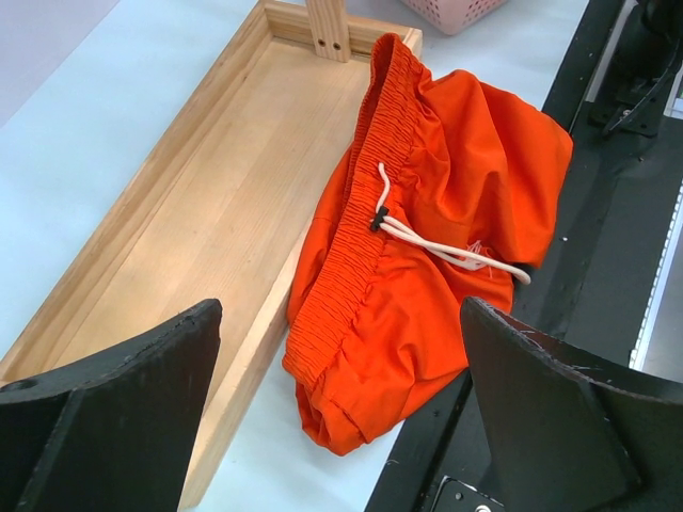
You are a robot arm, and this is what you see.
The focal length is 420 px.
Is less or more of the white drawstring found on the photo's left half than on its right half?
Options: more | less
less
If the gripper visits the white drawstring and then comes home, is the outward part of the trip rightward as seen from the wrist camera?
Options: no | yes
yes
